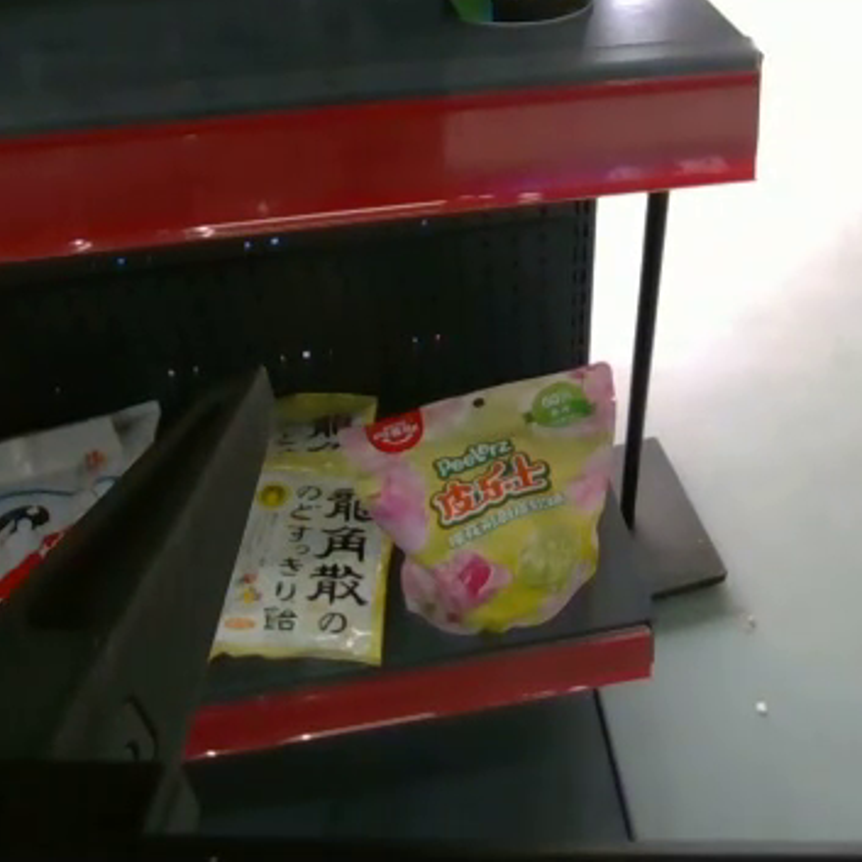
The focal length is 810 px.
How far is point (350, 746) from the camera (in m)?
0.91
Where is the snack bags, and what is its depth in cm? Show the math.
Pixel: (496, 511)
Edge pixels: (390, 540), (610, 480)
Apparent span = sqrt((610 - 390)**2 + (540 - 480)**2) = 228 px
True span ~ 15.5 cm
Depth = focal length * true span / apparent span = 810 * 15.5 / 228 = 55.1 cm
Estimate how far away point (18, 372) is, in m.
0.69
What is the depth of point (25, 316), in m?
0.66
